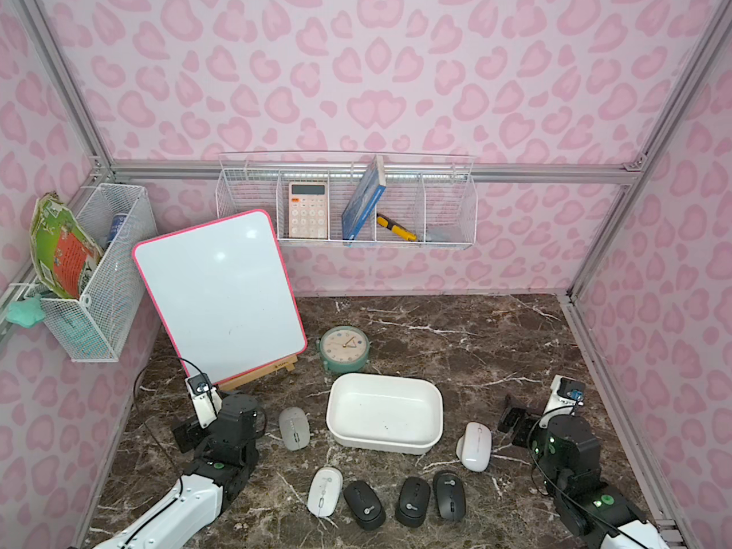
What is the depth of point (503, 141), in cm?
94.3
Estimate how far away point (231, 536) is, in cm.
82.3
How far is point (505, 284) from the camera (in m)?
1.254
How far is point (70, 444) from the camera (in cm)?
87.3
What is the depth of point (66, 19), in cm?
76.0
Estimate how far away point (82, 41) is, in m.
0.786
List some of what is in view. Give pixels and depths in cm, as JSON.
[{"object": "black ribbed mouse", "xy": [449, 489], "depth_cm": 85.5}, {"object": "green clip", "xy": [24, 314], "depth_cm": 62.6}, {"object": "blue book", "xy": [367, 197], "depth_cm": 89.2}, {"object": "white wire shelf back", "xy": [336, 197], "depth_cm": 101.0}, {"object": "yellow utility knife", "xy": [386, 222], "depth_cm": 99.9}, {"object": "green red packet", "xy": [65, 255], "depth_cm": 76.3}]
